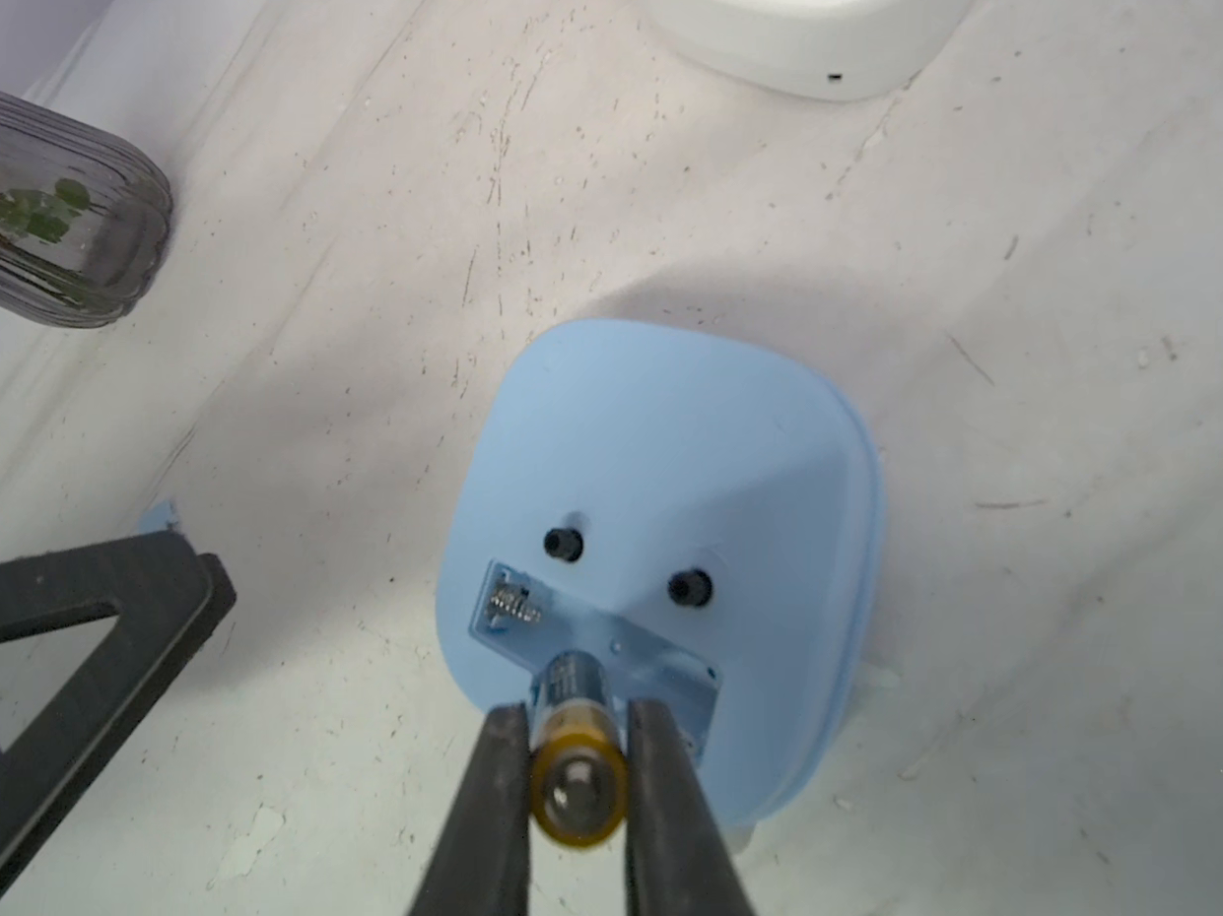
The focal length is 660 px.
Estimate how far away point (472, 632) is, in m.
0.150
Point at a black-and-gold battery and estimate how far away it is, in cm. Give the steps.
Location: (580, 775)
Endpoints: (532, 749), (621, 749)
Apparent size = 621 − 532 = 89 px
True size ≈ 1.1 cm
Distance = focal length × true size / apparent size = 660 × 1.1 / 89 = 8.2 cm
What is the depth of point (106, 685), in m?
0.122
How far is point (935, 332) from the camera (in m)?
0.155
